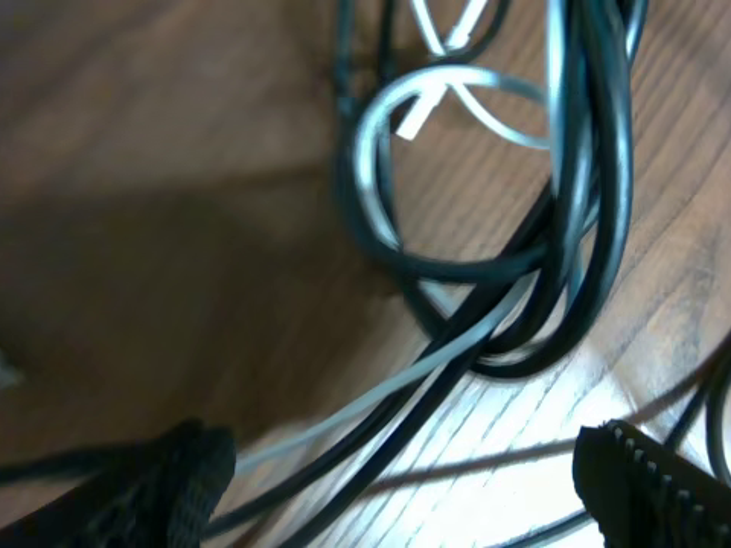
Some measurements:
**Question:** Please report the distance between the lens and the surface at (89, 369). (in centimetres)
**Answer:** The surface at (89, 369) sits about 14.9 centimetres away.

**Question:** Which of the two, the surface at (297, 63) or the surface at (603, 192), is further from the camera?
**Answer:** The farther one is the surface at (297, 63).

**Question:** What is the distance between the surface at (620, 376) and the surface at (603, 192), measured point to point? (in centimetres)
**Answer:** Around 10.8 centimetres.

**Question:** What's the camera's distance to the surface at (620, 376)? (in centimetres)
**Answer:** Depth: 15.9 centimetres.

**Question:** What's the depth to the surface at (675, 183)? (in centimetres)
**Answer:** Its depth is about 16.3 centimetres.

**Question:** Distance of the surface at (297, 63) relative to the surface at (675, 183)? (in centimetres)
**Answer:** That's roughly 13.3 centimetres.

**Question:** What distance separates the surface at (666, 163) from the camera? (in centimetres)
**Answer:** The surface at (666, 163) sits about 16.3 centimetres away.

